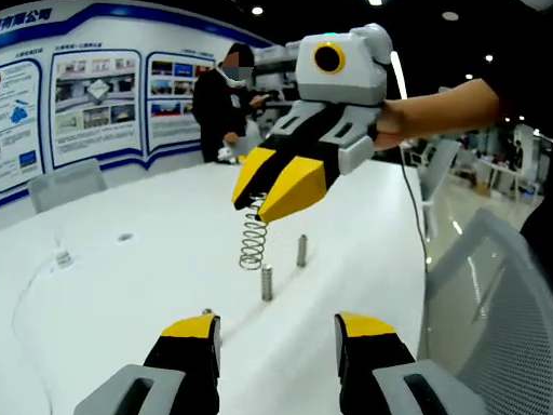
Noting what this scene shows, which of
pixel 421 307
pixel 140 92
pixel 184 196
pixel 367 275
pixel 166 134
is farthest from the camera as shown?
pixel 166 134

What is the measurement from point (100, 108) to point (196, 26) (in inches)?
60.13

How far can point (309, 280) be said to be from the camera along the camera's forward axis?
0.353 metres

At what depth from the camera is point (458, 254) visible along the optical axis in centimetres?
28.4

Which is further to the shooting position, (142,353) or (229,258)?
(229,258)

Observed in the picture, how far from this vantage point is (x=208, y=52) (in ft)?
7.621

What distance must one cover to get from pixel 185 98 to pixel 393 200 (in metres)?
2.451

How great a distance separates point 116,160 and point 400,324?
2.380m

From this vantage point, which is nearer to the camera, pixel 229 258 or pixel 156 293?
pixel 156 293

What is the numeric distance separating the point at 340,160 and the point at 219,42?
3210 millimetres

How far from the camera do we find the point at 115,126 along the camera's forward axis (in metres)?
1.674

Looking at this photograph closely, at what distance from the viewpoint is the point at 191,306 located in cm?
28.8

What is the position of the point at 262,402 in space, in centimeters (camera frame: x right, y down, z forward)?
(-1.2, 19.1, 16.3)

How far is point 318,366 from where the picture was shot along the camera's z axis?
8.08 inches

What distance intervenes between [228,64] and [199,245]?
1.538m

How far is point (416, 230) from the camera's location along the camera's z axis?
1.686 ft

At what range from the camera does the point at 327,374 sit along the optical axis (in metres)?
0.194

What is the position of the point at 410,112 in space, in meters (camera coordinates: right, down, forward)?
(0.147, -0.103, 0.204)

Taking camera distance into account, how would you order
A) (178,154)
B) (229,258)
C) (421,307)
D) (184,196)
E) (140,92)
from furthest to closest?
(178,154) → (140,92) → (184,196) → (229,258) → (421,307)

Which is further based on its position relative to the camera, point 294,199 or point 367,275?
point 367,275

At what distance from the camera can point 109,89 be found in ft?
4.884

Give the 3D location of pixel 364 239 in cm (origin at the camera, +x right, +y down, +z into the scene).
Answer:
(19.7, 7.1, 48.1)

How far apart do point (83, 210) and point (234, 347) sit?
0.765m
